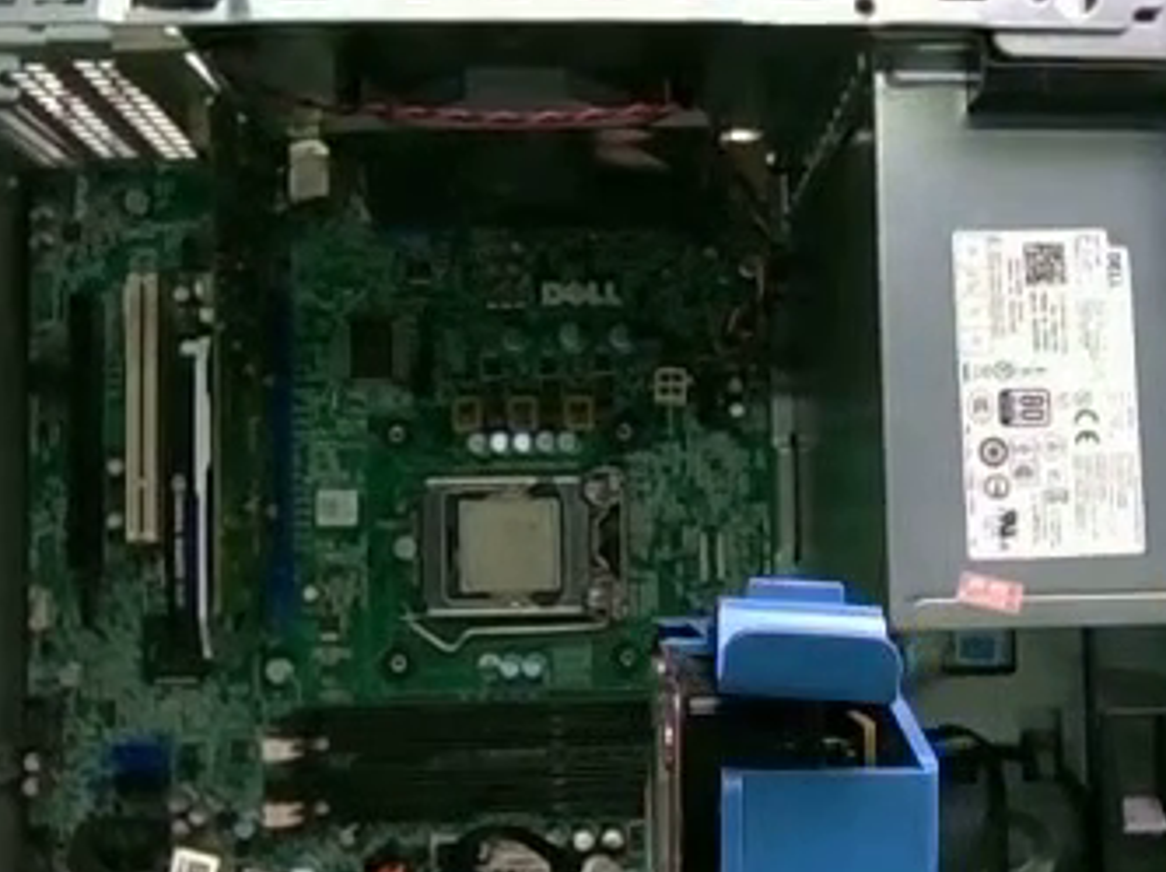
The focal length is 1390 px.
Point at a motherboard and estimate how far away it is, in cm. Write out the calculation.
Position in the image: (386, 478)
Opposite edges: (29, 529), (771, 538)
Size in pixels = √((771 - 29)² + (538 - 529)²) = 742 px
True size ≈ 24.2 cm
Depth = focal length · true size / size in pixels = 1390 · 24.2 / 742 = 45.3 cm
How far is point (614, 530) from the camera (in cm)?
45.6
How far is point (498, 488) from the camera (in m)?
0.452
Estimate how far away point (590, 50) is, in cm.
31.8
